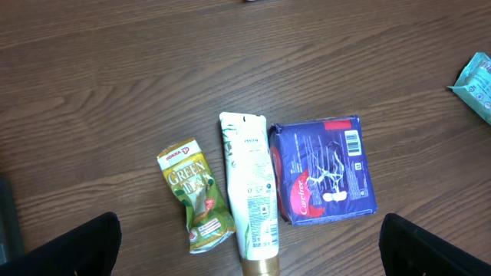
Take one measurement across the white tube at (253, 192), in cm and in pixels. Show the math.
Physical size ≈ 5.9 cm
Endpoints: (229, 196), (275, 190)
Size in the image = sqrt((275 - 229)^2 + (196 - 190)^2) = 46 px
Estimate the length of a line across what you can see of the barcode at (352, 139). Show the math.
Physical size ≈ 3.1 cm
Endpoints: (351, 130), (355, 155)
Size in the image = sqrt((355 - 351)^2 + (155 - 130)^2) = 25 px
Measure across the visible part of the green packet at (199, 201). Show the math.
Physical size ≈ 12.7 cm
Endpoints: (178, 143), (215, 245)
Size in the image = sqrt((215 - 178)^2 + (245 - 143)^2) = 109 px
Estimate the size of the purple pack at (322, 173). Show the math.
Physical size ≈ 12.4 cm
Endpoints: (315, 120), (330, 221)
Size in the image = sqrt((330 - 315)^2 + (221 - 120)^2) = 102 px
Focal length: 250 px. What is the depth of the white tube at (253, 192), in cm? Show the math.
Distance from the camera = focal length * physical size / size in the image = 250 * 5.9 / 46 = 32.1 cm
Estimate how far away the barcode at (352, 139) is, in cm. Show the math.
Distance from the camera = focal length * physical size / size in the image = 250 * 3.1 / 25 = 31.0 cm
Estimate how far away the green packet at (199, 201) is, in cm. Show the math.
Distance from the camera = focal length * physical size / size in the image = 250 * 12.7 / 109 = 29.1 cm
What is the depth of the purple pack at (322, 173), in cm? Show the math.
Distance from the camera = focal length * physical size / size in the image = 250 * 12.4 / 102 = 30.4 cm
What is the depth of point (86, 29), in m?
0.35
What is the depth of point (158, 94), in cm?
35.3
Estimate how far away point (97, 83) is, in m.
0.34
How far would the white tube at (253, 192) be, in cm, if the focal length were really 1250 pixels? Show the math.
Distance from the camera = focal length * physical size / size in the image = 1250 * 5.9 / 46 = 160.3 cm
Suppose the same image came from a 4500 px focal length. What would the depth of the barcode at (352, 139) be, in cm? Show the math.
Distance from the camera = focal length * physical size / size in the image = 4500 * 3.1 / 25 = 558.0 cm
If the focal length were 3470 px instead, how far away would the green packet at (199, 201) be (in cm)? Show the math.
Distance from the camera = focal length * physical size / size in the image = 3470 * 12.7 / 109 = 404.3 cm
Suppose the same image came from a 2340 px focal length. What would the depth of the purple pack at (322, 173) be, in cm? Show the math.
Distance from the camera = focal length * physical size / size in the image = 2340 * 12.4 / 102 = 284.5 cm
